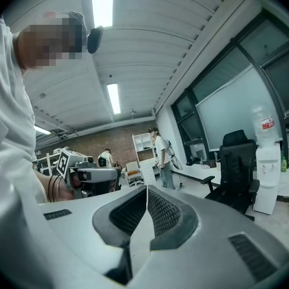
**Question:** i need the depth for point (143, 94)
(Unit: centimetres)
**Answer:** 247 cm

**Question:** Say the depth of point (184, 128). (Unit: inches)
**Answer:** 107 in

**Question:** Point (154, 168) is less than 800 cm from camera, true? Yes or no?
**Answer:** yes

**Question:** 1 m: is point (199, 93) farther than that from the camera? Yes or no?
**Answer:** yes

